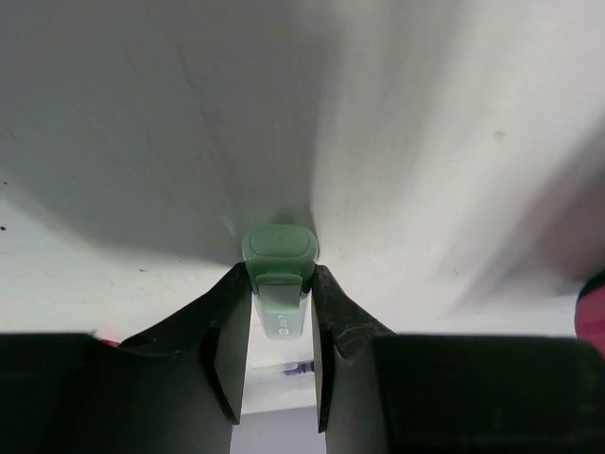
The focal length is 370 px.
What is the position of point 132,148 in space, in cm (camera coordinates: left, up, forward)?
(4.0, 2.1, 9.2)

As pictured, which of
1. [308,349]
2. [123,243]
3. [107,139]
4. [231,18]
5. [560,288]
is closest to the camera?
[231,18]

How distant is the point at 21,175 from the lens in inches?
3.79

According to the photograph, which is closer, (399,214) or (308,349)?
(399,214)

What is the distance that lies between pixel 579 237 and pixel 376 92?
14.0 centimetres

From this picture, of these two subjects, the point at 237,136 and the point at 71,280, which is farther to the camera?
the point at 71,280

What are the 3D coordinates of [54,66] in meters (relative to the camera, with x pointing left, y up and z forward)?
(0.047, 0.032, 0.071)

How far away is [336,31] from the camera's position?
7.1cm

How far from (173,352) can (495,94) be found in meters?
0.091

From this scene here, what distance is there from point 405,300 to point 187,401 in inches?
6.93

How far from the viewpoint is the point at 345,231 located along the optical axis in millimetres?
139

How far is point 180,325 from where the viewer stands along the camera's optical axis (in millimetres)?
84

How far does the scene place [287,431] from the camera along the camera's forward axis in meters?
0.812

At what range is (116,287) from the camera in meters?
0.161

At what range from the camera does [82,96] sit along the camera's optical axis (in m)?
0.078

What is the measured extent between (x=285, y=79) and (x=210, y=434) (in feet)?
0.253

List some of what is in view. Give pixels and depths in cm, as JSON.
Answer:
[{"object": "green marker", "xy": [279, 248], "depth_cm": 12.4}]

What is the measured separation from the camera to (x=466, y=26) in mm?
73
